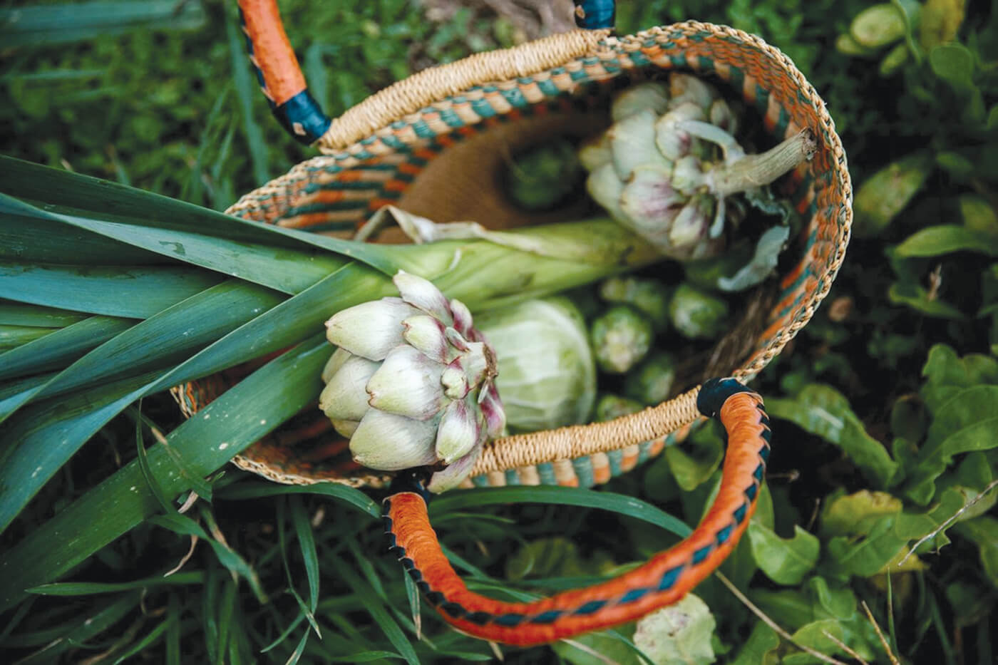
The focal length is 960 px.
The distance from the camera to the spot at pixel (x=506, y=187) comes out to 0.789m.
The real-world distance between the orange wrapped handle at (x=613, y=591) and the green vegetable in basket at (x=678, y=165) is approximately 0.315m.
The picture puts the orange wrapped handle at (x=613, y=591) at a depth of 0.435m.
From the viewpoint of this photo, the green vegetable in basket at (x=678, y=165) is 0.641m away.
